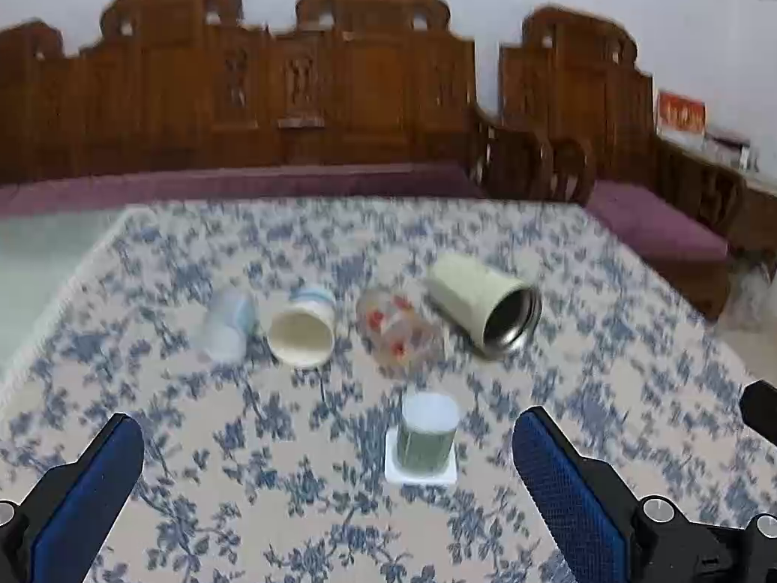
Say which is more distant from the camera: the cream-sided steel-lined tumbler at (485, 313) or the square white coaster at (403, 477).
cream-sided steel-lined tumbler
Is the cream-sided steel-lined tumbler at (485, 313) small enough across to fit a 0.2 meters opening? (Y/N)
Y.
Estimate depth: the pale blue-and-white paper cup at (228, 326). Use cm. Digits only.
47.8
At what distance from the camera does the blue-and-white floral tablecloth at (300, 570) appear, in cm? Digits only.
29.0
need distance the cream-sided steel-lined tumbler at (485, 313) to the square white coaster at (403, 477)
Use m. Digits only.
0.195
